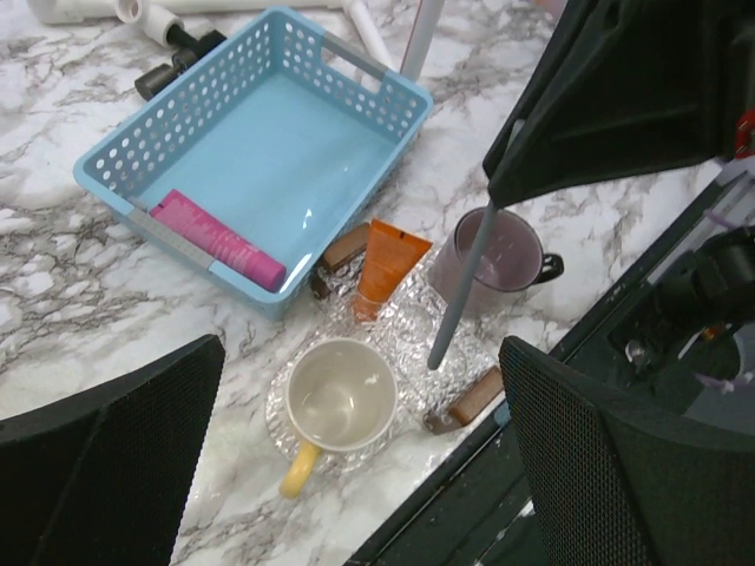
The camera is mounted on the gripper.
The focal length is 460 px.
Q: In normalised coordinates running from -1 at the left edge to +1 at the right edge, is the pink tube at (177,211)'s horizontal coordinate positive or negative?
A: negative
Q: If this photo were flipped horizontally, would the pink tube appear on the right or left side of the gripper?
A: right
